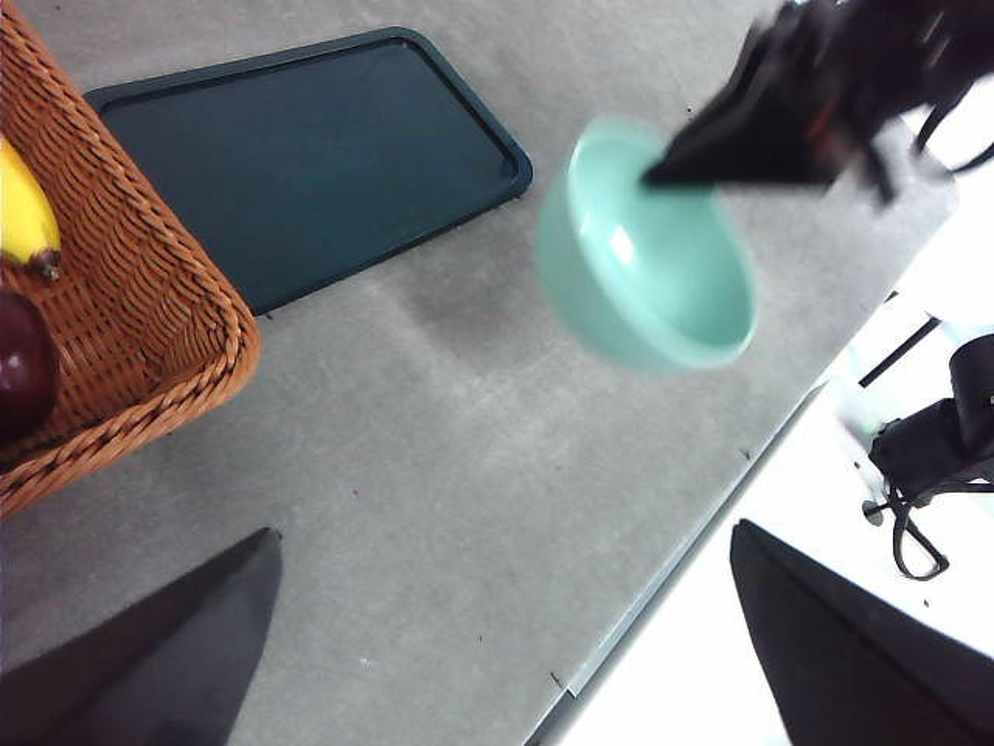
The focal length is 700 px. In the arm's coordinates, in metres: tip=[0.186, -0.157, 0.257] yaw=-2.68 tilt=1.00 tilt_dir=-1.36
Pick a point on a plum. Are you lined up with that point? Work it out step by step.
Plum: at (19, 366)
Spot straight below the gripper: (315, 731)
Error right in the image ≈ -0.140 m
Error up in the image ≈ 0.112 m
Image right, in the arm's axes = (cos(yaw), sin(yaw)) = (cos(-2.68), sin(-2.68)) = (-0.895, -0.445)
Image up, in the arm's axes = (-sin(yaw), cos(yaw)) = (0.445, -0.895)
Move = error right * image right + error up * image up = -0.140 * (-0.895, -0.445) + 0.112 * (0.445, -0.895) = (0.175, -0.038) m
Goal = tip + move = (0.186, -0.157) + (0.175, -0.038) = (0.361, -0.195) m
Distance to move = sqrt(0.175^2 + (-0.038)^2) = 0.179 m
Lined up (within 0.02 m)? 0.179 >= 0.02, so no
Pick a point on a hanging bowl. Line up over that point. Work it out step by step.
Hanging bowl: at (645, 250)
Spot straight below the gripper: (315, 731)
Error right in the image ≈ 0.137 m
Error up in the image ≈ 0.242 m
Image right, in the arm's axes = (cos(yaw), sin(yaw)) = (cos(-2.68), sin(-2.68)) = (-0.895, -0.445)
Image up, in the arm's axes = (-sin(yaw), cos(yaw)) = (0.445, -0.895)
Move = error right * image right + error up * image up = 0.137 * (-0.895, -0.445) + 0.242 * (0.445, -0.895) = (-0.015, -0.278) m
Goal = tip + move = (0.186, -0.157) + (-0.015, -0.278) = (0.171, -0.435) m
Distance to move = sqrt((-0.015)^2 + (-0.278)^2) = 0.278 m
Lined up to begin with (within 0.02 m)? 0.278 >= 0.02, so no
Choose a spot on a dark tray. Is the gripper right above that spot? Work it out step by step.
Dark tray: at (312, 156)
Spot straight below the gripper: (315, 731)
Error right in the image ≈ -0.054 m
Error up in the image ≈ 0.327 m
Image right, in the arm's axes = (cos(yaw), sin(yaw)) = (cos(-2.68), sin(-2.68)) = (-0.895, -0.445)
Image up, in the arm's axes = (-sin(yaw), cos(yaw)) = (0.445, -0.895)
Move = error right * image right + error up * image up = -0.054 * (-0.895, -0.445) + 0.327 * (0.445, -0.895) = (0.194, -0.269) m
Goal = tip + move = (0.186, -0.157) + (0.194, -0.269) = (0.380, -0.426) m
Distance to move = sqrt(0.194^2 + (-0.269)^2) = 0.332 m
Lined up (within 0.02 m)? 0.332 >= 0.02, so no
